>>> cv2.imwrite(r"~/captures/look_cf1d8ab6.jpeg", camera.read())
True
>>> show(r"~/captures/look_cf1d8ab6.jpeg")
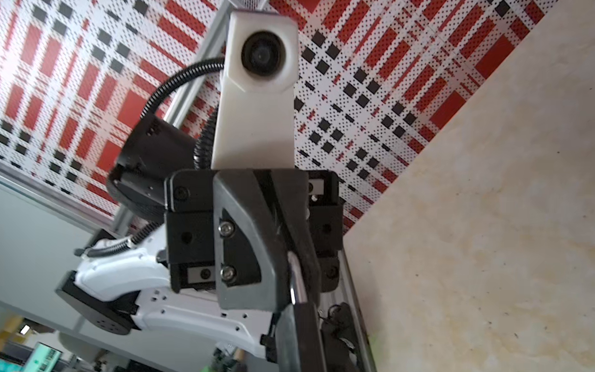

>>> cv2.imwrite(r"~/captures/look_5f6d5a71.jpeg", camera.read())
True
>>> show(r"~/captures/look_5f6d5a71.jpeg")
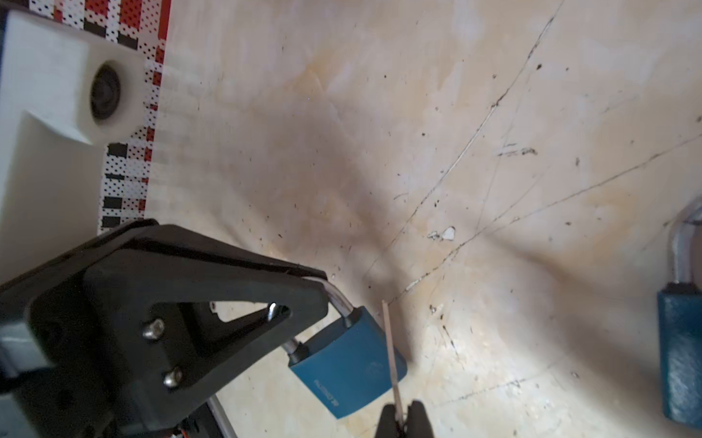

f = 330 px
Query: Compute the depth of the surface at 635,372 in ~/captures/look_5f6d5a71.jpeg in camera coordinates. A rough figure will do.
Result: 93 millimeters
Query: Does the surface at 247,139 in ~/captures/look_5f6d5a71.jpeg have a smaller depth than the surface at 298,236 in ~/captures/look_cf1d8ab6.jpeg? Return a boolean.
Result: False
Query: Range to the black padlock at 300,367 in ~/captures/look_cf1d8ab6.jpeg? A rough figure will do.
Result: 88 millimeters
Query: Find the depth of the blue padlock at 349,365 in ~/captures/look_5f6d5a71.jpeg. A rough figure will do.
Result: 147 millimeters
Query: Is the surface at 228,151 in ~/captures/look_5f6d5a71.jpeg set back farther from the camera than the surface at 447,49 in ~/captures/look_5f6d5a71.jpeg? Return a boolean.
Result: True
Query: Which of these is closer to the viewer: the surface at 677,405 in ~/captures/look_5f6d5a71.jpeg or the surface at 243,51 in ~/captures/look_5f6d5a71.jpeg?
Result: The surface at 677,405 in ~/captures/look_5f6d5a71.jpeg
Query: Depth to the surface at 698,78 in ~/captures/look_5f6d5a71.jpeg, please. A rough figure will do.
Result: 87 millimeters
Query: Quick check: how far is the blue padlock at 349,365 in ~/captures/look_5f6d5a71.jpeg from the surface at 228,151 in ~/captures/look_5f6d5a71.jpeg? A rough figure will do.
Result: 247 millimeters
